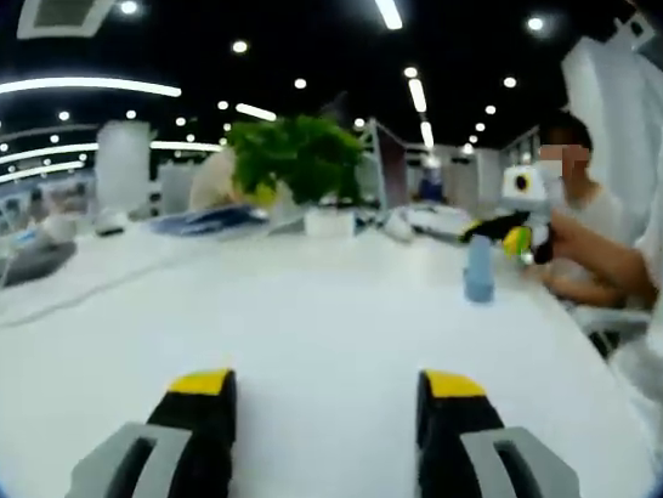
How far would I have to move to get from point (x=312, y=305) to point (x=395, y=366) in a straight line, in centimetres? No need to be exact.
10 cm
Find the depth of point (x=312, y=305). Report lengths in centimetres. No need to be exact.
21 cm
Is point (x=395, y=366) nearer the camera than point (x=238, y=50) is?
Yes
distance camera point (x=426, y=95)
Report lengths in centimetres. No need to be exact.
389 cm
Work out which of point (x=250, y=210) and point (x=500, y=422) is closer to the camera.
Point (x=500, y=422)
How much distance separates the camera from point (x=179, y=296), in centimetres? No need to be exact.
22 cm
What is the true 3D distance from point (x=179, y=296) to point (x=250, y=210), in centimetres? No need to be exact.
44 cm
